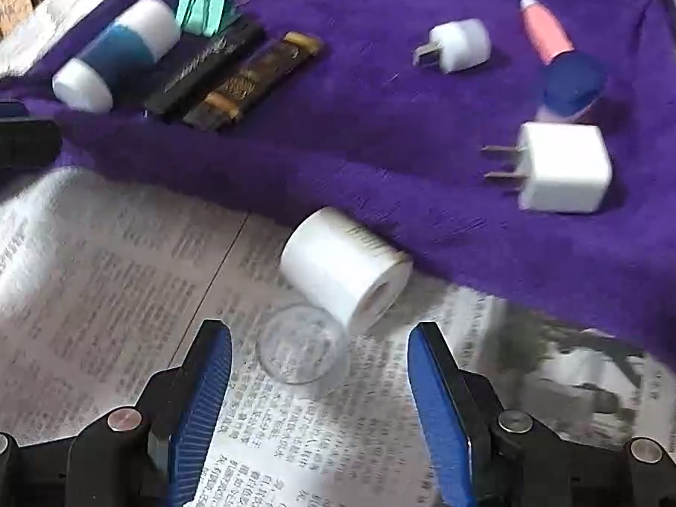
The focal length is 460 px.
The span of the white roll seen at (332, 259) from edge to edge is 38 mm.
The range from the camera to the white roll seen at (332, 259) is 134 mm.
